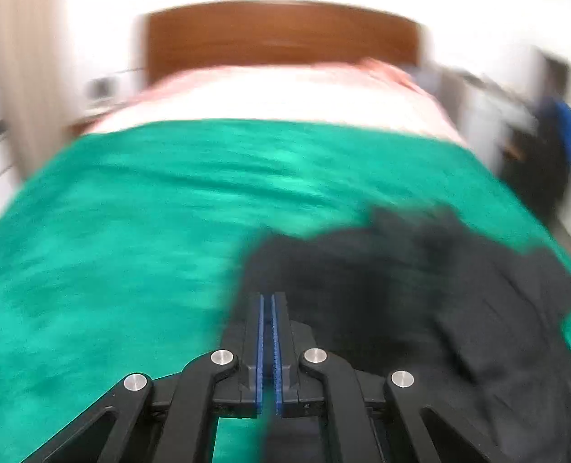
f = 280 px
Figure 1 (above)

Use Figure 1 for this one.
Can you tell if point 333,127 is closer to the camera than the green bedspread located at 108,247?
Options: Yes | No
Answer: No
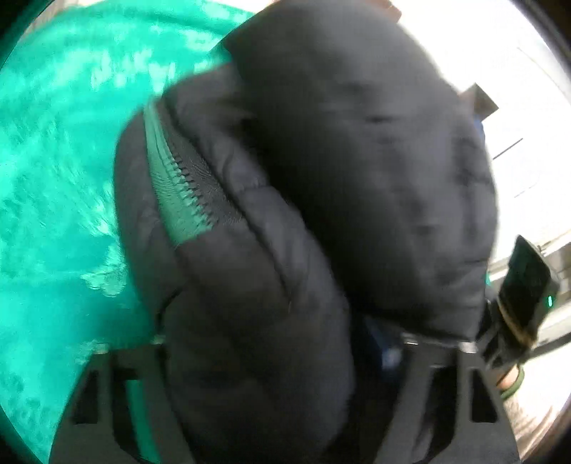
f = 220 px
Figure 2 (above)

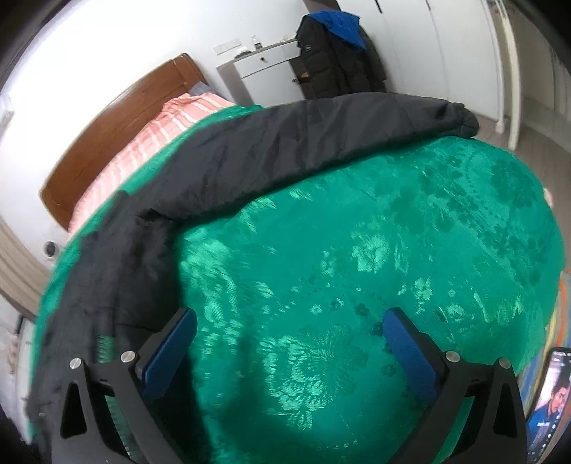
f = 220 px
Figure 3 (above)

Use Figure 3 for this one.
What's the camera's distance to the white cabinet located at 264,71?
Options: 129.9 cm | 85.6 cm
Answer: 129.9 cm
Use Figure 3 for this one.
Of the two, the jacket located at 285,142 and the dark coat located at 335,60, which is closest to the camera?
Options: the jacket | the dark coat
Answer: the jacket
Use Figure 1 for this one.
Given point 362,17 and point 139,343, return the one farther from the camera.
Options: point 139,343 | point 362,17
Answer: point 362,17
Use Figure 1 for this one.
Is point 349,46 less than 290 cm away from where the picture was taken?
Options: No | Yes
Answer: Yes
